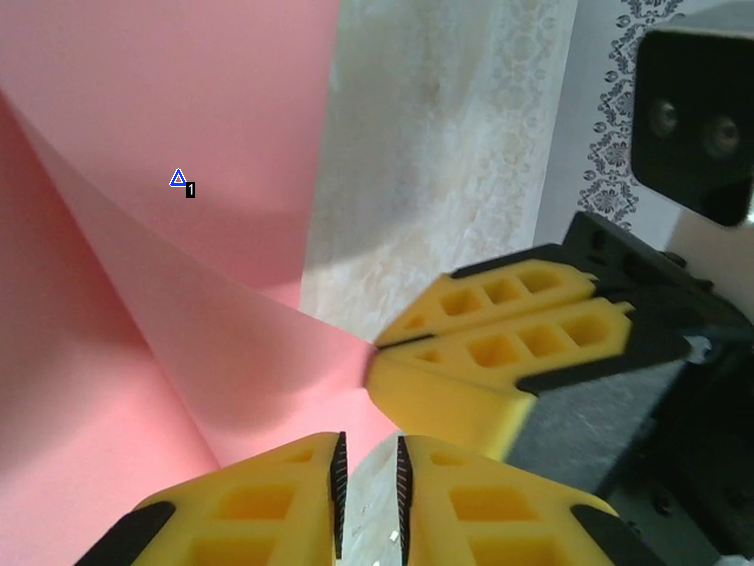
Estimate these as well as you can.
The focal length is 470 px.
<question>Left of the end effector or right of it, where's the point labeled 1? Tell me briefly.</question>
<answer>Going by the photo, left.</answer>
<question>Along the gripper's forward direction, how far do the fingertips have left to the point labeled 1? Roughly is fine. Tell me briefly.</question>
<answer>Around 3 centimeters to go.</answer>
